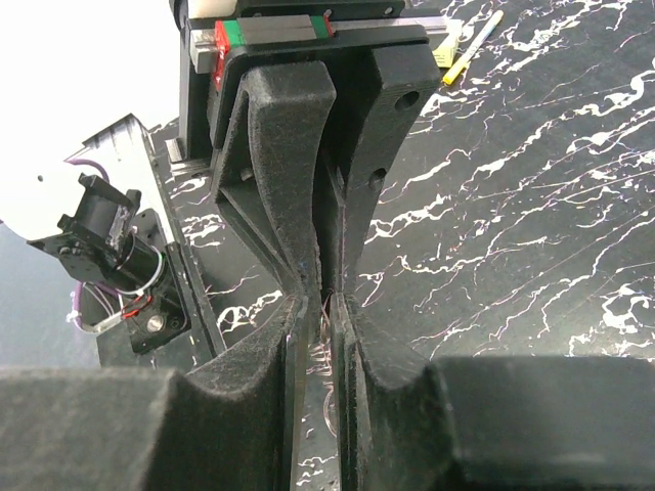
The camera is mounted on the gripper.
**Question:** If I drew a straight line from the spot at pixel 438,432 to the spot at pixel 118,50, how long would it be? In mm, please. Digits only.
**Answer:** 698

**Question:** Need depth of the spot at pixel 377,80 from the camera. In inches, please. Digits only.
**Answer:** 4.2

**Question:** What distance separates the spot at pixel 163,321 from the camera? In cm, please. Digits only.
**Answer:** 44.3

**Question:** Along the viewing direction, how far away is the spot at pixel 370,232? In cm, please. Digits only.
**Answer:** 43.5

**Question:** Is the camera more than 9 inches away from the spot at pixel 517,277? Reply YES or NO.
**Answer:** YES

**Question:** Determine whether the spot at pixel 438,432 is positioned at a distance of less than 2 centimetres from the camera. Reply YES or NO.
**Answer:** NO

